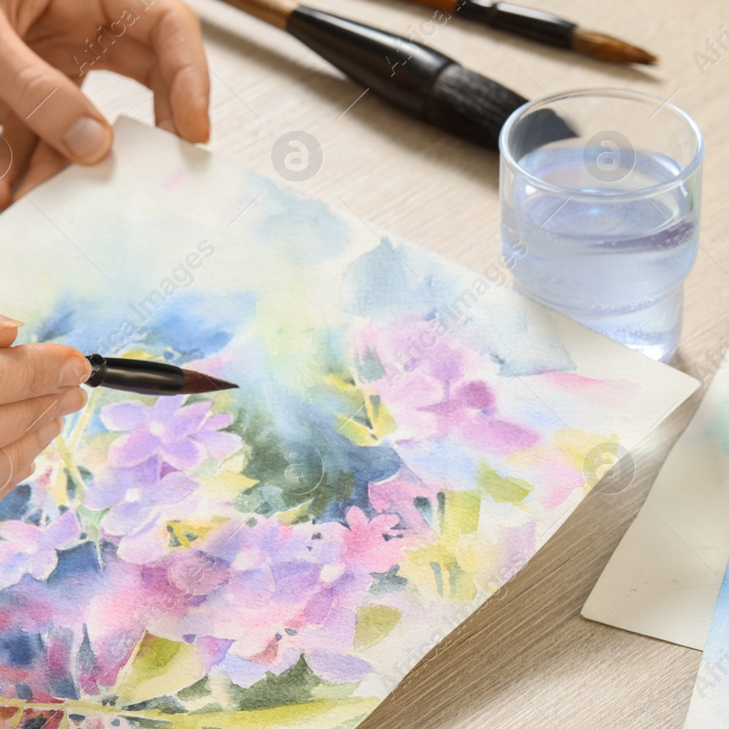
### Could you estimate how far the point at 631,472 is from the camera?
about 19.3 inches

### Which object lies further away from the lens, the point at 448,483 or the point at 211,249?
the point at 211,249

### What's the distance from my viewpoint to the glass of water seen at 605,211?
about 19.9 inches

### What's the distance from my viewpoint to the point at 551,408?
about 19.5 inches

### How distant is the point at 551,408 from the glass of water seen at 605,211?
about 2.6 inches

